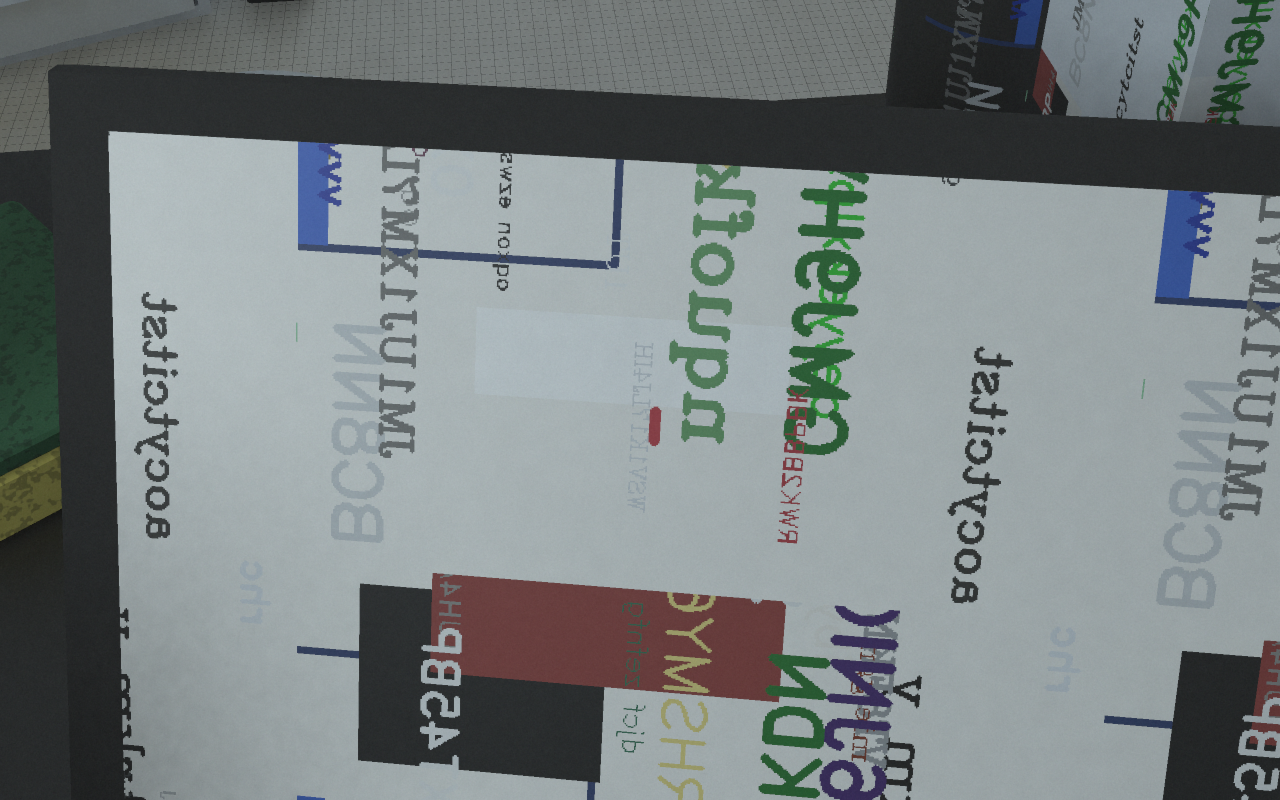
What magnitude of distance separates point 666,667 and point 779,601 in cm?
2.0

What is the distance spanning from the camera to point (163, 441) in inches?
9.04

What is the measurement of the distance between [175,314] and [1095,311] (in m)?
0.131

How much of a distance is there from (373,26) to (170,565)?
1850 millimetres

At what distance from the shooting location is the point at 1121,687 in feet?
0.729

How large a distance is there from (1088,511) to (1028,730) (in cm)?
3.4

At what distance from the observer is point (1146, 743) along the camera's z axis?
22.4cm

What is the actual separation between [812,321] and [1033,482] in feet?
0.127

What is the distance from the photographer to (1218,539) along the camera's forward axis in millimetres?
216

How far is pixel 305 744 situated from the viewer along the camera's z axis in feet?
0.779

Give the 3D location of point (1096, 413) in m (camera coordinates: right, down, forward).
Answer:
(0.064, 0.002, 0.214)

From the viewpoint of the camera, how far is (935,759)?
22.7 centimetres

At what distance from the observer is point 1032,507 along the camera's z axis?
0.218 m

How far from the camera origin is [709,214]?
214 millimetres

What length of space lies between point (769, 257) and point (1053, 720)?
79mm

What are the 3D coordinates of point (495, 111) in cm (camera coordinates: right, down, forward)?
(-2.0, -4.0, 21.5)

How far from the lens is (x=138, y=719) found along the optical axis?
0.240m

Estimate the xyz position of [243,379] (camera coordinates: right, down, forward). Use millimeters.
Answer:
(-58, -3, 226)
